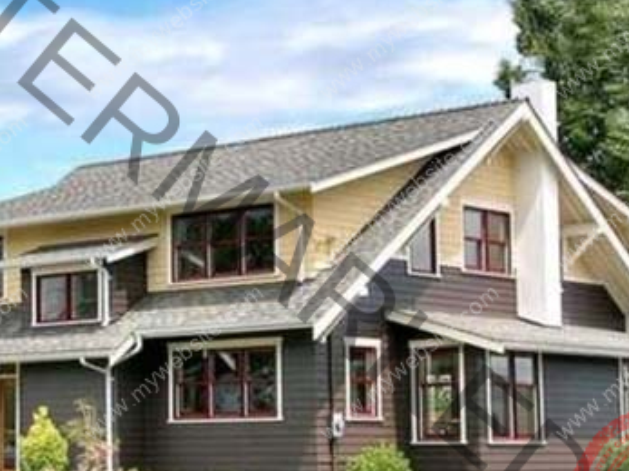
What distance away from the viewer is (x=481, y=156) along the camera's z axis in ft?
105

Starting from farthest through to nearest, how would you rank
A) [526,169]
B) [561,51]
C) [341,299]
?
[561,51]
[526,169]
[341,299]

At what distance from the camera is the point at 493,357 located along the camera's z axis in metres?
30.5

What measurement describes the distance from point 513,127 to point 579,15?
48.8 feet

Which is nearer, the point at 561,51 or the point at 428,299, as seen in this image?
the point at 428,299

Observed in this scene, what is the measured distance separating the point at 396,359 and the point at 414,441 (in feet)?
4.76

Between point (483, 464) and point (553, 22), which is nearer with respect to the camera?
point (483, 464)

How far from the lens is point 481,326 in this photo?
100ft

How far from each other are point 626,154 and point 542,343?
48.5 feet

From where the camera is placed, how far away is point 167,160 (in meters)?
36.3

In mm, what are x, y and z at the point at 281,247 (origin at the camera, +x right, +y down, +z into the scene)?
(-569, 206, 30100)

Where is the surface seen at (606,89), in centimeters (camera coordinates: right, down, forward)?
(765, -384, 4574)

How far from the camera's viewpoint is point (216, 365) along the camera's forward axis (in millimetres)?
30183

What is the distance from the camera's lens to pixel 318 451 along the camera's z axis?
94.4ft

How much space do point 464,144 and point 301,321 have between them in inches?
237

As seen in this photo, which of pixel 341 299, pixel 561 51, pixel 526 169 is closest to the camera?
pixel 341 299

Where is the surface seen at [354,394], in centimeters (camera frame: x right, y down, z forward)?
(68, 272, 2973)

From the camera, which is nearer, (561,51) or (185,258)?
(185,258)

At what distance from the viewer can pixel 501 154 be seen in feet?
111

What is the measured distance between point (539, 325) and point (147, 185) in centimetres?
805

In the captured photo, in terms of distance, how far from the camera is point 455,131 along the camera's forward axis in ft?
107

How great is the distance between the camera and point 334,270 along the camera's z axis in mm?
29744

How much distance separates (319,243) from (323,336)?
81.6 inches
